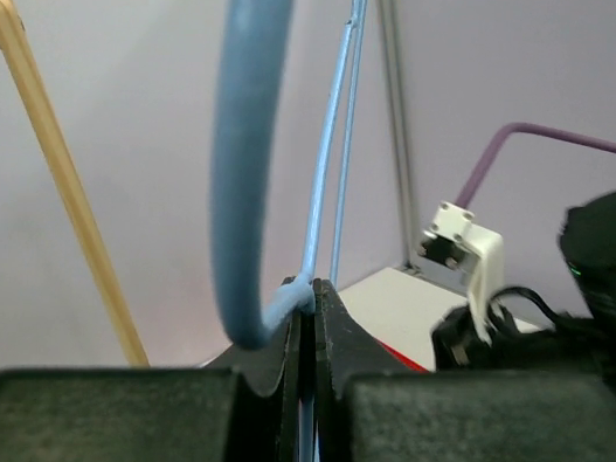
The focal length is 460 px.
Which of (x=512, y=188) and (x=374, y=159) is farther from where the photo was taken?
(x=374, y=159)

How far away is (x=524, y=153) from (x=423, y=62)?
26.8cm

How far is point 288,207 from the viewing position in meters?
0.88

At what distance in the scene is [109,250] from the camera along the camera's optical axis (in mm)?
713

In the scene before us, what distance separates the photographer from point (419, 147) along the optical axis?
3.174ft

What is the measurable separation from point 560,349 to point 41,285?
67.9 centimetres

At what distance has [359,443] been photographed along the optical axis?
0.03 m

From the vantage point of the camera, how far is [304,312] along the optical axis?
0.11 meters

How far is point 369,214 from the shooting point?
100.8 cm

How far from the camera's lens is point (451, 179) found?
3.032ft

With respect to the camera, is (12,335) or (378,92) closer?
(12,335)

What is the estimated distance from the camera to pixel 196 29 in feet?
2.33

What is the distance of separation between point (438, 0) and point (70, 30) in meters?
0.60

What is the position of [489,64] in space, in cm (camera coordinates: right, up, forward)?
(31.1, 28.4, 77.1)

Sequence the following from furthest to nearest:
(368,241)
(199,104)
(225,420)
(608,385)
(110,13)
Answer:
(368,241) > (199,104) > (110,13) > (608,385) > (225,420)

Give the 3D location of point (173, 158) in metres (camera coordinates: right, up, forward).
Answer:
(-0.215, 0.116, 0.737)

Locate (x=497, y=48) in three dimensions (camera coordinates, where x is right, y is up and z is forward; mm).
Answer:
(316, 304, 749)

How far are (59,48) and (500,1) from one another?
0.66m

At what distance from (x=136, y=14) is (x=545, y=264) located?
788 mm

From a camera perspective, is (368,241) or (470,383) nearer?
(470,383)

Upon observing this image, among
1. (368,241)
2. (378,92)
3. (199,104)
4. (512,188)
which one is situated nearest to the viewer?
(199,104)

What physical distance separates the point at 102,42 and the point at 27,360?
0.48m

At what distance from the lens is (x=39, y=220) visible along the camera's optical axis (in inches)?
25.59
